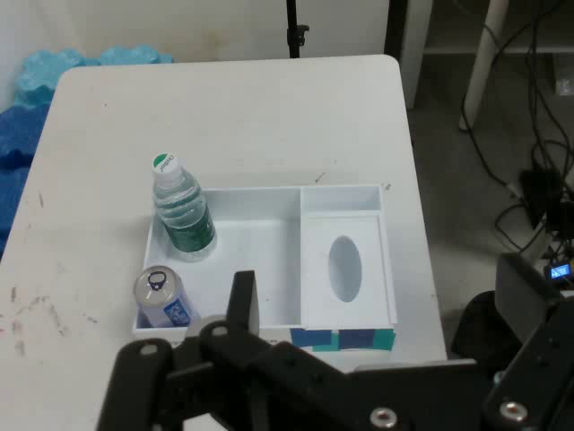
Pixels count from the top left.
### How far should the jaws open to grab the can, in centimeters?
5cm

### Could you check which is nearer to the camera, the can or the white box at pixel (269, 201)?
the can

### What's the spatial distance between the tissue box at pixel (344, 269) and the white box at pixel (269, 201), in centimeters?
15cm

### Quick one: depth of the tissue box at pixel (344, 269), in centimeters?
64cm

